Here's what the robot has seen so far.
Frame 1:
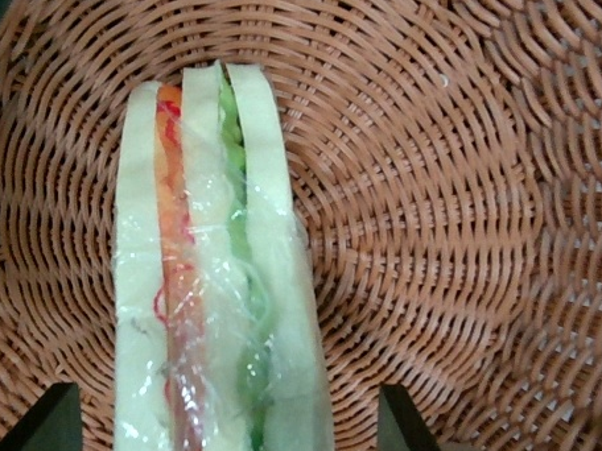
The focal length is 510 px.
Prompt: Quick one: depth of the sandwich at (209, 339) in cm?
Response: 12 centimetres

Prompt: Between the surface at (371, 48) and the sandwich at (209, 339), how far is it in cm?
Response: 12 centimetres

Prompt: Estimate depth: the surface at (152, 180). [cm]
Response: 14 centimetres

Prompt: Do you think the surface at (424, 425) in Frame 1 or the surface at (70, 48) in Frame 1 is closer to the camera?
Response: The surface at (424, 425) in Frame 1

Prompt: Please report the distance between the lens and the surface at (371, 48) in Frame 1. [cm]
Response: 18 centimetres

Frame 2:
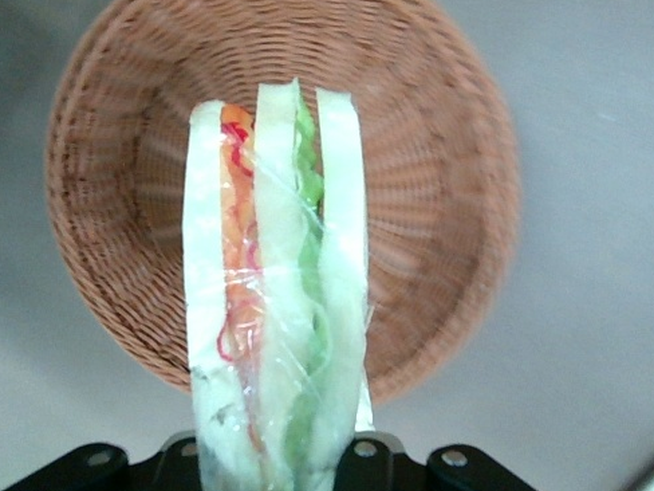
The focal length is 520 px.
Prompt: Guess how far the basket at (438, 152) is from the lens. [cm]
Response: 33 centimetres

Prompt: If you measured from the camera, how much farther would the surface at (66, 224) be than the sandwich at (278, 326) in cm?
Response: 23 centimetres

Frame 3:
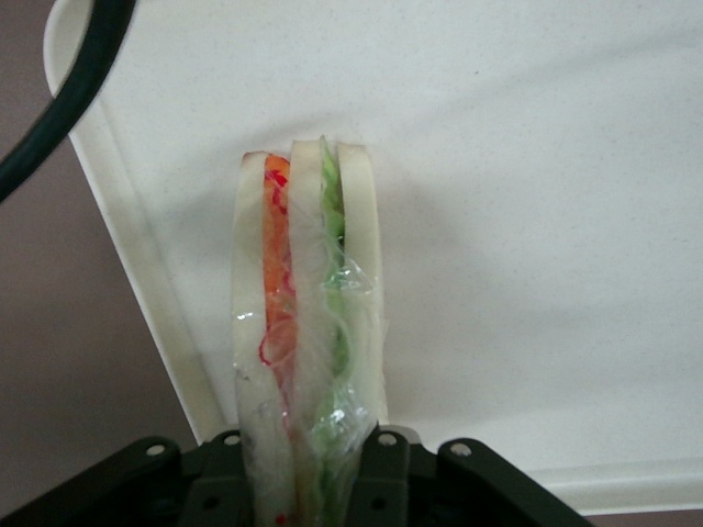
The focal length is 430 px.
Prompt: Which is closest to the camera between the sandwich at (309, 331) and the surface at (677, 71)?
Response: The sandwich at (309, 331)

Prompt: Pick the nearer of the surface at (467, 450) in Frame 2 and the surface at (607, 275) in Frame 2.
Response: The surface at (467, 450) in Frame 2

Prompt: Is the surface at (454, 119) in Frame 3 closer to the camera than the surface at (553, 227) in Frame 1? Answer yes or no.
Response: Yes

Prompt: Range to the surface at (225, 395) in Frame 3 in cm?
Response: 21 centimetres

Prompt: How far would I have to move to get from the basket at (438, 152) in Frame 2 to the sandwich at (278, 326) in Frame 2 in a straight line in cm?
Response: 25 centimetres

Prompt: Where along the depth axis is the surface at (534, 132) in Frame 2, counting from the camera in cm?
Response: 33 centimetres

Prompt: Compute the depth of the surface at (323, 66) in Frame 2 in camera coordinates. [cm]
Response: 33 centimetres

